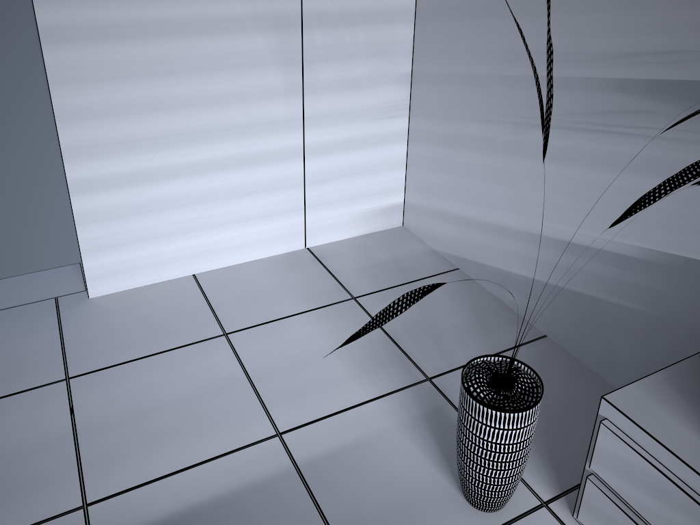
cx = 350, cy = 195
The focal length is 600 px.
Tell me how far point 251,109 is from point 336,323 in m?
1.03

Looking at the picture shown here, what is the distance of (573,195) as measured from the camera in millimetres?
2257

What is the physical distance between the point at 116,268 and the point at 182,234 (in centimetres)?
32

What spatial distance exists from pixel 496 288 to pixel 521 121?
2.63ft

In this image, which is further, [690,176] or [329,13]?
[329,13]

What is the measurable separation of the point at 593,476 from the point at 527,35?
154 centimetres

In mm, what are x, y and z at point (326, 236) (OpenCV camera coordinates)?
(-126, 221, 3213)

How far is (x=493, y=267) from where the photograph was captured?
2767 millimetres

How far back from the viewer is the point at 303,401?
2154mm

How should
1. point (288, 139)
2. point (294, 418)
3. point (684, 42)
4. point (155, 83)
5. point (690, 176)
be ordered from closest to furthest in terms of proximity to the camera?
point (690, 176), point (684, 42), point (294, 418), point (155, 83), point (288, 139)

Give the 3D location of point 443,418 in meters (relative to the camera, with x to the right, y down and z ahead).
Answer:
(0.33, 0.77, 2.09)

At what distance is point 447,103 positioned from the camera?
9.38 ft

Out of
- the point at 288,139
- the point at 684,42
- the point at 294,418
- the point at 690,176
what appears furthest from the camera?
the point at 288,139

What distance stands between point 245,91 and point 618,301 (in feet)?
5.74

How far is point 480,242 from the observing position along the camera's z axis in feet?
9.26

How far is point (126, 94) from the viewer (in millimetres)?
2467

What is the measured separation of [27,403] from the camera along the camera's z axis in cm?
212

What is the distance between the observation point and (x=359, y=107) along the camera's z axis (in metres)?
3.01

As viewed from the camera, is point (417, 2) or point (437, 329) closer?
point (437, 329)

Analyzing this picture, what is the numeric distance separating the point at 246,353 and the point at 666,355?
1523 mm

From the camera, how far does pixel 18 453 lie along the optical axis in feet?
6.31

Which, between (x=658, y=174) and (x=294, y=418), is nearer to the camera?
(x=658, y=174)

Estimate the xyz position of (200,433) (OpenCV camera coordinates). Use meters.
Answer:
(-0.50, 0.80, 2.01)
